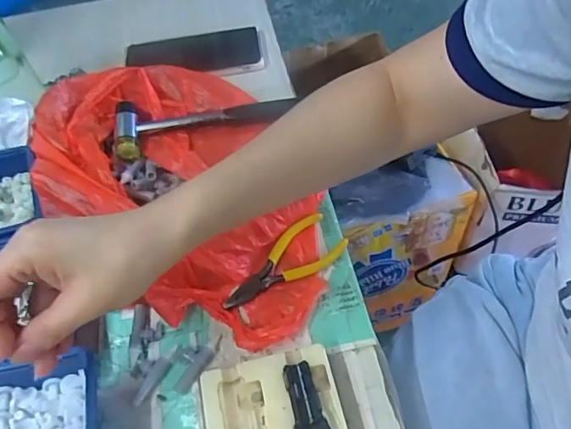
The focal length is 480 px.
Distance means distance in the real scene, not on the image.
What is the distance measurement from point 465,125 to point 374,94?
0.072 meters

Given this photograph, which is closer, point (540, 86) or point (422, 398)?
point (540, 86)

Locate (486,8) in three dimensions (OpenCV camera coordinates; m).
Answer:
(0.114, -0.117, 0.271)

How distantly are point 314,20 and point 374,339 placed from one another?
5.475 ft

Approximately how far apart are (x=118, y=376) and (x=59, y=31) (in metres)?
0.493

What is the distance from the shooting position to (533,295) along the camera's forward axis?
41.5cm

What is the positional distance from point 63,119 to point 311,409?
351 millimetres

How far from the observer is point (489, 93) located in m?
0.301

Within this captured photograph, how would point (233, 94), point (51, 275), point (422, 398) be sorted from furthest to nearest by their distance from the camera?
point (233, 94) → point (422, 398) → point (51, 275)

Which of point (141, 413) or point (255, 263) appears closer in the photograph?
point (141, 413)

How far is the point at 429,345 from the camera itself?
0.408 metres

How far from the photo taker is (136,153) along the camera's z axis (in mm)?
456

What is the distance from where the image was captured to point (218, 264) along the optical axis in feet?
1.267

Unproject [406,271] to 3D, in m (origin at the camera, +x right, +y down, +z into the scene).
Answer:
(0.229, 0.108, 0.904)

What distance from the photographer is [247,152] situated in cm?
32.6

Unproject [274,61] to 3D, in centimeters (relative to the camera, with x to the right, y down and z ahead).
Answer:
(-1.3, -18.0, 56.1)

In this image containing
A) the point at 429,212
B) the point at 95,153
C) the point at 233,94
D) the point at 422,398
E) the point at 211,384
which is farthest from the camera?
the point at 429,212

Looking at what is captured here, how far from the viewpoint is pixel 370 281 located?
0.905 meters

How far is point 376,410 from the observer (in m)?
0.332

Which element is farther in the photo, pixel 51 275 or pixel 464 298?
pixel 464 298

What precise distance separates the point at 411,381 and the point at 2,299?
0.296 m

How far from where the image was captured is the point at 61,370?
12.92 inches

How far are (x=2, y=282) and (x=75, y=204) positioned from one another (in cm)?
15.5
